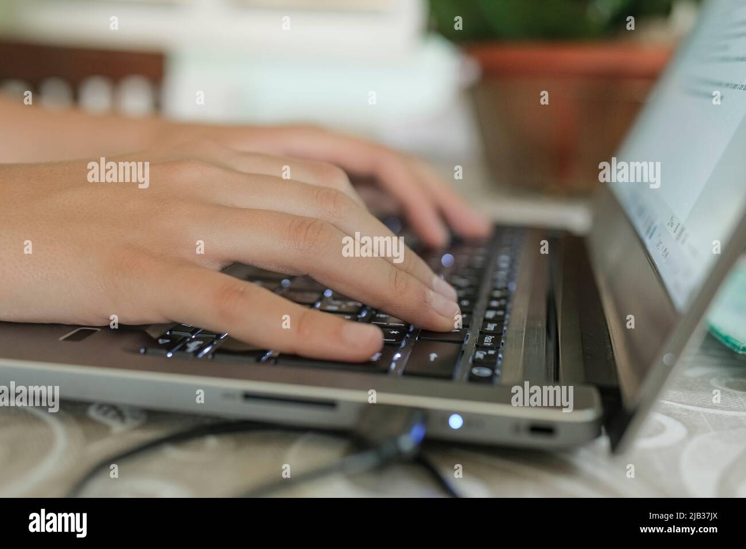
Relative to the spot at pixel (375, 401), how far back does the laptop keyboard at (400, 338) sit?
43mm
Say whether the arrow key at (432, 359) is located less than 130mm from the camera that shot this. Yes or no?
no
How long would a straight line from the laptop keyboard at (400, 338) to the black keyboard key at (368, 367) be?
31mm
